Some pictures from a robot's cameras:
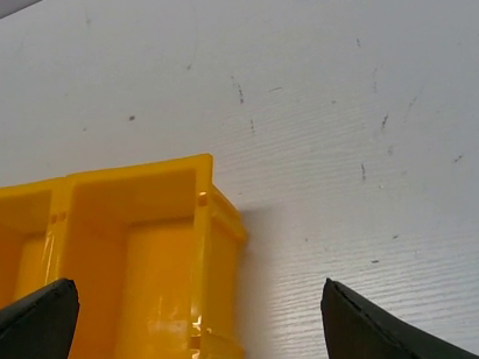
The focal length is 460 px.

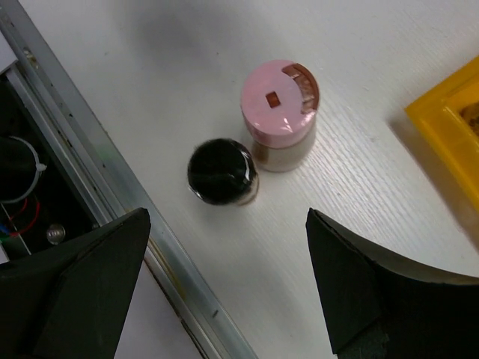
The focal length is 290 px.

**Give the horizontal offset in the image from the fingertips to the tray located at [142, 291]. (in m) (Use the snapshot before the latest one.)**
My estimate is 0.06 metres to the left.

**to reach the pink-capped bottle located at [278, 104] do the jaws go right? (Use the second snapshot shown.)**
yes

